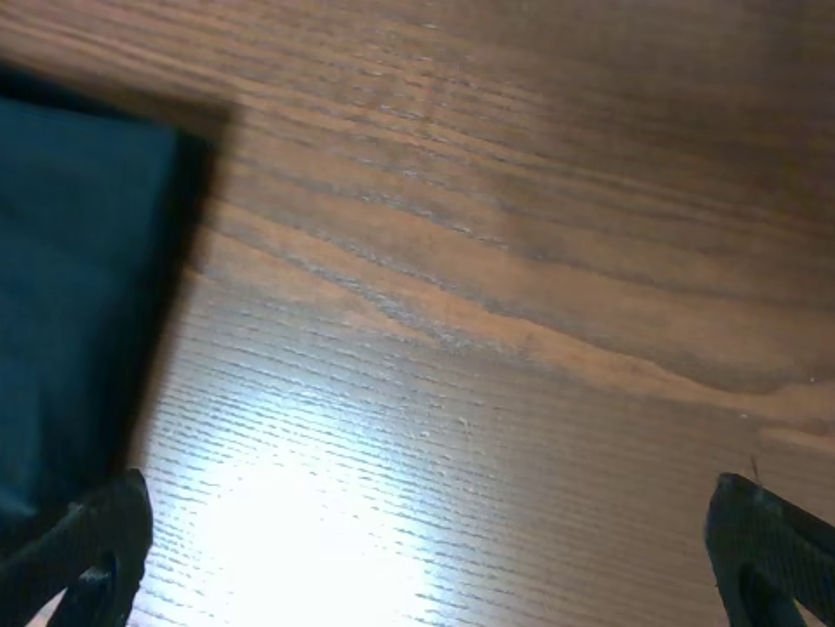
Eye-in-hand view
1. wrist camera vertical offset from the gripper axis to the black fabric at (x=39, y=188)
Answer in centimetres. Count up as positive.
1.9
2. Estimate the camera's range to the black fabric at (x=39, y=188). Answer in centimetres.
23.9
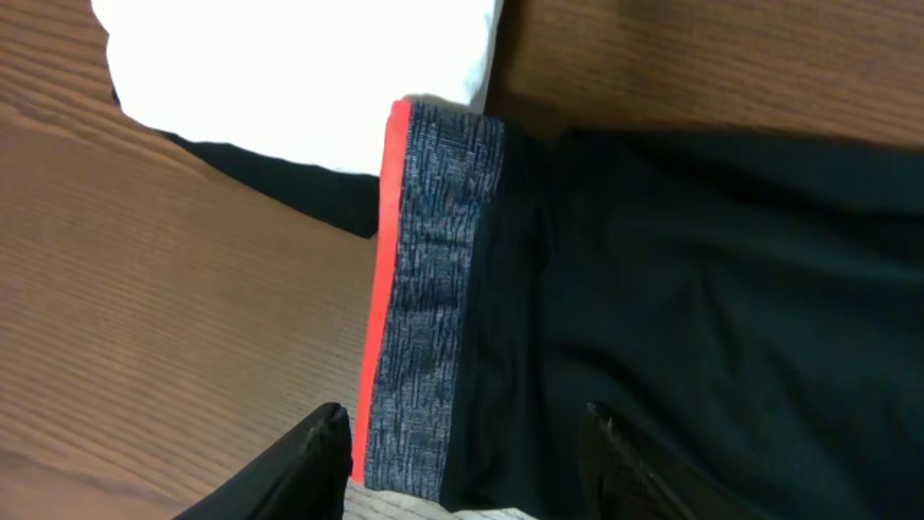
3. wrist camera vertical offset from the gripper axis to the red strip at (x=399, y=122)
Answer in centimetres. Positive means up.
4.1
4. Estimate the camera's range to the black fabric at (x=698, y=279). Answer in centimetres.
23.2
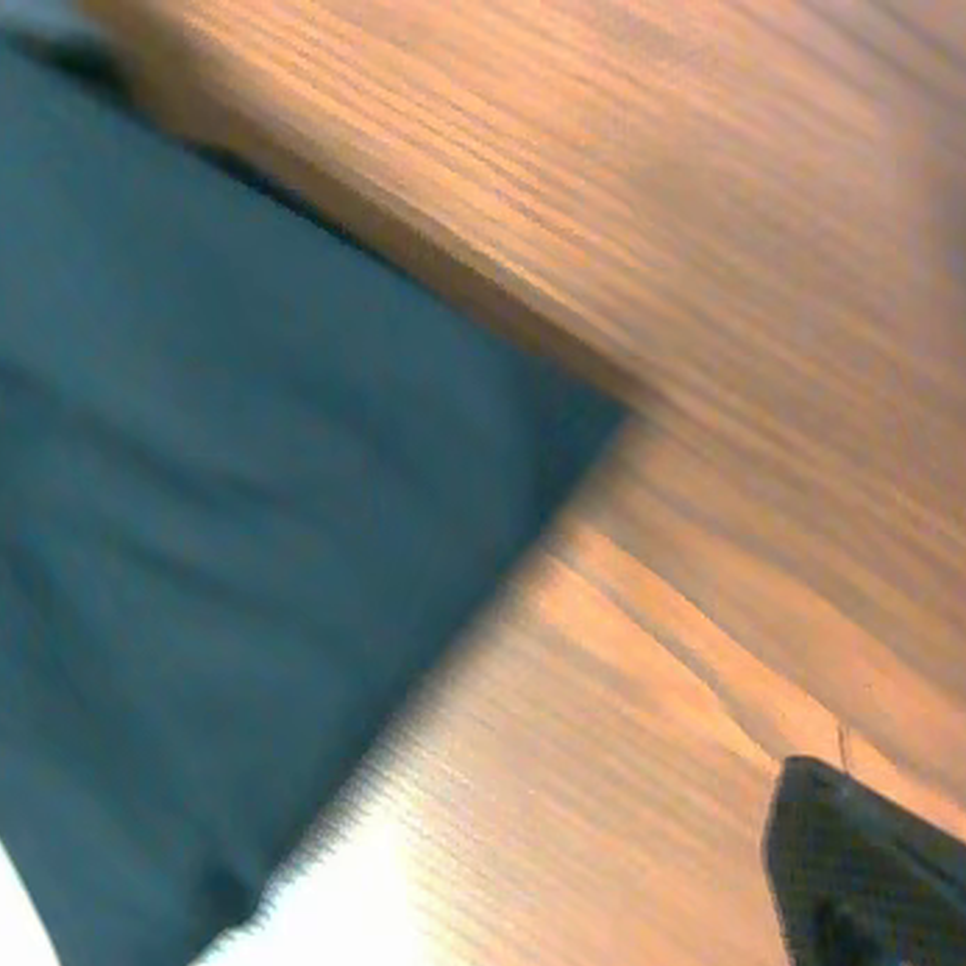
5. Estimate the camera's range to the black fabric at (x=168, y=469). Answer in centimetres.
24.4
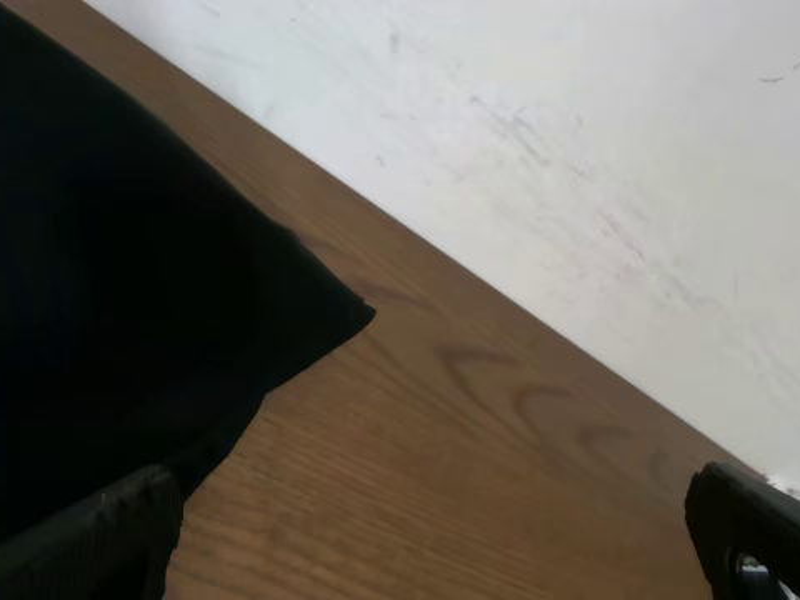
6. Estimate the camera's range to the black fabric at (x=117, y=305). Answer in centimetres.
24.2
